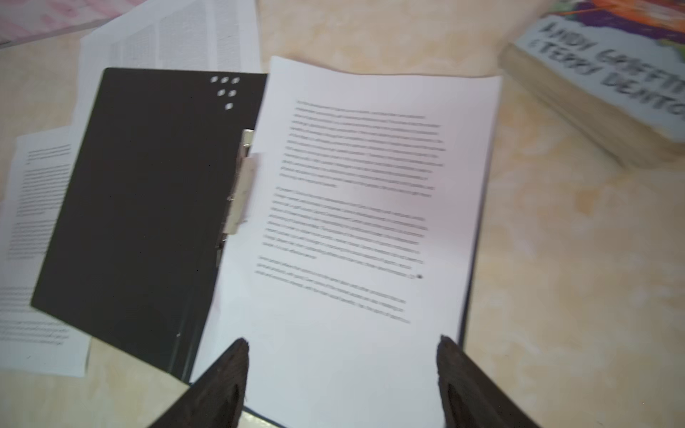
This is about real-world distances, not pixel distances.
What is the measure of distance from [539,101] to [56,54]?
65.4 cm

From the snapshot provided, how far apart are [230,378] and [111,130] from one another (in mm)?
382

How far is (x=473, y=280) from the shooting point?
18.5cm

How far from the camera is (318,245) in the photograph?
0.218 meters

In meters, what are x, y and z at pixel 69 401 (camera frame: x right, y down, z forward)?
(-0.298, 0.192, 0.262)

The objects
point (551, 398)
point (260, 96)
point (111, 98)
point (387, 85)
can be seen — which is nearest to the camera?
point (551, 398)

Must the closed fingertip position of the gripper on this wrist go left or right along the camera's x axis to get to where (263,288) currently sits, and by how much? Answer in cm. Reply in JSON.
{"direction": "left", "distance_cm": 7.0}

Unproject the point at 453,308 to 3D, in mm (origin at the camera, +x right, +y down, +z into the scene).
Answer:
(87, 67, 183)

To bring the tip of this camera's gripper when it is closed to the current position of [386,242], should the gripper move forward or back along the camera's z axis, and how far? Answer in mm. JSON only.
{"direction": "forward", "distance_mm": 109}

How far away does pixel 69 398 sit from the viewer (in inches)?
10.35

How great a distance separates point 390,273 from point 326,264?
2.20 inches

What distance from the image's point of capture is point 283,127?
0.812 ft

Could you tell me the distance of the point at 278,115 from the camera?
0.825ft

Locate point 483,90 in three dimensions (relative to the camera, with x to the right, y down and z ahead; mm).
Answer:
(123, -100, 205)

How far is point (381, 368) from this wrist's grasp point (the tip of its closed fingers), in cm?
11.8

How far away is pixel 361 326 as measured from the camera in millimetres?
197

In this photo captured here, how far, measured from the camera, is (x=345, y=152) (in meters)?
0.227

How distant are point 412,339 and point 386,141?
157 millimetres

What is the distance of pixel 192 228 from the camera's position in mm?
256

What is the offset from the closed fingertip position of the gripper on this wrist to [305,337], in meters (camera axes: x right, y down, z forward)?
(-0.029, 0.049, 0.112)

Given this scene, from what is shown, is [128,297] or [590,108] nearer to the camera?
[590,108]

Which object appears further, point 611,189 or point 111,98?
point 111,98

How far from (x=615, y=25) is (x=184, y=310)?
41.7 centimetres

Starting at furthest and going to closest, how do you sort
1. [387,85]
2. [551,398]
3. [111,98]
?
[111,98]
[387,85]
[551,398]

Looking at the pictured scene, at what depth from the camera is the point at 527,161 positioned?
0.189 metres

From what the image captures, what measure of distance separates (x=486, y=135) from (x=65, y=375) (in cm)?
49.6

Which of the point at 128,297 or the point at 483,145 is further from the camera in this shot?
the point at 128,297
